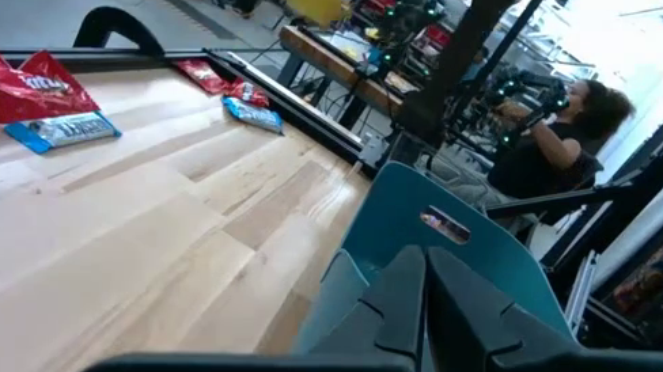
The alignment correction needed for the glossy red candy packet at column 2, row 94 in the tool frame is 31 centimetres to the left and 1 centimetre up.
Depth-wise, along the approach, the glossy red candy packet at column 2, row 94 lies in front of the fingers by 25 centimetres.
